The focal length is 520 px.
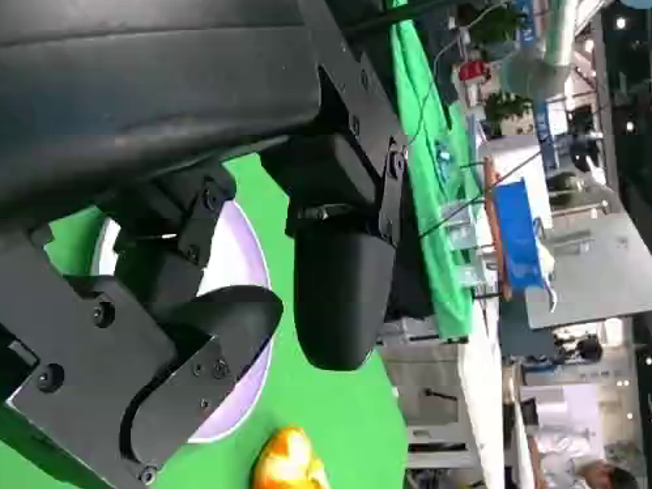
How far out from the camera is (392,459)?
2.462 ft

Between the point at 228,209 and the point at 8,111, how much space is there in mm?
374

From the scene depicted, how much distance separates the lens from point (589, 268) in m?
1.535

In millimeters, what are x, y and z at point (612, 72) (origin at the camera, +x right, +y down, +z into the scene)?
(2432, -1467, 4362)

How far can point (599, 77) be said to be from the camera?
14.413ft

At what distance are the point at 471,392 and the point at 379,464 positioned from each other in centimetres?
68.9

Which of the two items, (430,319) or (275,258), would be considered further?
(430,319)

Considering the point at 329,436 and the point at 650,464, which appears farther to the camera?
the point at 650,464

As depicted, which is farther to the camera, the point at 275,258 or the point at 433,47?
the point at 433,47

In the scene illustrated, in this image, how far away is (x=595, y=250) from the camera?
5.166ft

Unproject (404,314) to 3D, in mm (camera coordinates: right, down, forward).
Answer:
(162, 145, 1060)

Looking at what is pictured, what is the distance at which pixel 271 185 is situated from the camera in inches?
21.78

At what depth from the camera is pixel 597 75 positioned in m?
4.389

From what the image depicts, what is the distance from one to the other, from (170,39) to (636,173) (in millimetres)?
5179

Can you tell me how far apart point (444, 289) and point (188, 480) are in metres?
0.740

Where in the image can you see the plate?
(234, 404)

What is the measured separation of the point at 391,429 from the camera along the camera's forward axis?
76.8cm

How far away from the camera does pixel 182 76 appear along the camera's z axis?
71mm
